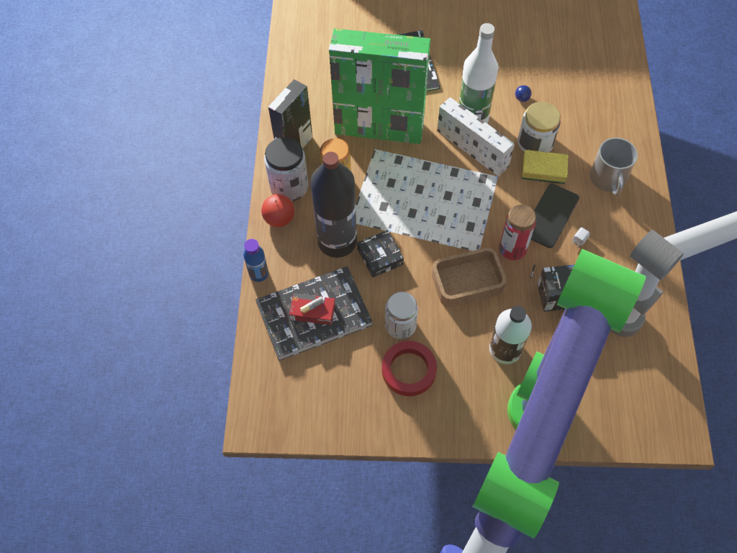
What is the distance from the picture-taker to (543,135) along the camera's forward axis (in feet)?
6.191

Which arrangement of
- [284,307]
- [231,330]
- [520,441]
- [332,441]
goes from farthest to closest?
[231,330], [284,307], [332,441], [520,441]

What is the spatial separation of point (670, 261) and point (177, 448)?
4.914ft

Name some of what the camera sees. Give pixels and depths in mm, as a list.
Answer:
- box [314,314]: 1727 mm
- phone [553,214]: 1879 mm

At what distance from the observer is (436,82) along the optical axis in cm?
205.9

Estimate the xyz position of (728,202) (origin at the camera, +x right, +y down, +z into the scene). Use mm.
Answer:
(1170, -240, 2713)

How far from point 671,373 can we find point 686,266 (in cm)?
99.6

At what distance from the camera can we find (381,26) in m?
2.159

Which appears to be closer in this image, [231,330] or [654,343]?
[654,343]

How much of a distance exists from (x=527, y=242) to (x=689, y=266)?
106.2 centimetres

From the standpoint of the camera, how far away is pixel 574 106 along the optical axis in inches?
80.03

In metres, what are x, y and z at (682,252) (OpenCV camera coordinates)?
(0.534, -0.041, 1.421)

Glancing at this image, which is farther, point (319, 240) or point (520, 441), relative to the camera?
point (319, 240)

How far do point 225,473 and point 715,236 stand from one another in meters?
1.446

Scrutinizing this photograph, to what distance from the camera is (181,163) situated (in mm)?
2800

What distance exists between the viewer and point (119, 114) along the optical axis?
2900mm

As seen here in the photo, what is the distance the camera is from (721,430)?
2.360 m

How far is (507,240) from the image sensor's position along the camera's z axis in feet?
5.822
